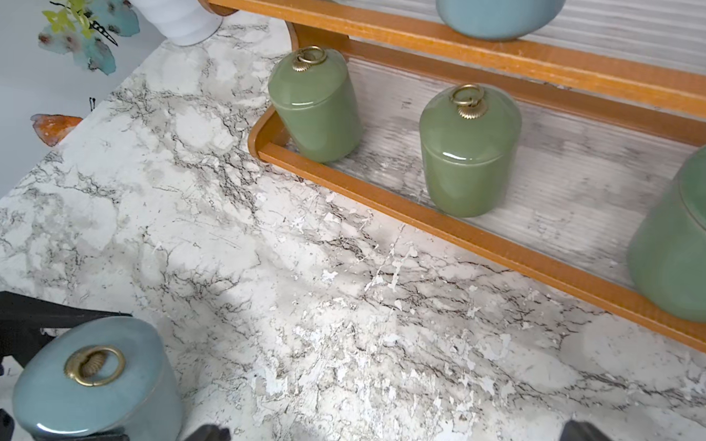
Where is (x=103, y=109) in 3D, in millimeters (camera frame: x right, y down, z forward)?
(-357, -147, 559)

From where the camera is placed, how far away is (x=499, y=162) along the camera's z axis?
245 mm

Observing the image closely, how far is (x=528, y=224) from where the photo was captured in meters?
0.298

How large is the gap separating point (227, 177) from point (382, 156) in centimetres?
18.5

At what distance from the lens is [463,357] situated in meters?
0.265

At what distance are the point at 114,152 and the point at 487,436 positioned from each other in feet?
1.760

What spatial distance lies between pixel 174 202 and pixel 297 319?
217 mm

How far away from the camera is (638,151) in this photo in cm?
30.3

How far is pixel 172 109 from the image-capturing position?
0.519 metres

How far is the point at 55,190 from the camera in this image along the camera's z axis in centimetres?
49.4

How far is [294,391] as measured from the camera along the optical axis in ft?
0.944

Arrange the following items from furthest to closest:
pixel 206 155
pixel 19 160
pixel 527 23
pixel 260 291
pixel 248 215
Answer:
pixel 19 160 → pixel 206 155 → pixel 248 215 → pixel 260 291 → pixel 527 23

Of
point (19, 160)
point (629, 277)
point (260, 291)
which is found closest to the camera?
point (629, 277)

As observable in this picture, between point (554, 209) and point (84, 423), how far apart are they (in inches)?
14.50

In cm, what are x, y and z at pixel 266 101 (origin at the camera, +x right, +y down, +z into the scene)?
(-10.8, -14.0, 47.8)

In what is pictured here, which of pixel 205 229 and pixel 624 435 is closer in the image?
pixel 624 435

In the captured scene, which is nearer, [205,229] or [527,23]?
[527,23]

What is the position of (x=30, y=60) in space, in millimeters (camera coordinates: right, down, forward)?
(-453, -207, 561)

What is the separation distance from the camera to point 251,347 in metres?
0.317

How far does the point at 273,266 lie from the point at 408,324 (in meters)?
0.145

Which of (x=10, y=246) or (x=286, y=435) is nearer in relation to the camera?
(x=286, y=435)

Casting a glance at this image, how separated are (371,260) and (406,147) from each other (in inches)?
4.81

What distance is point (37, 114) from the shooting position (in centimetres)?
58.3
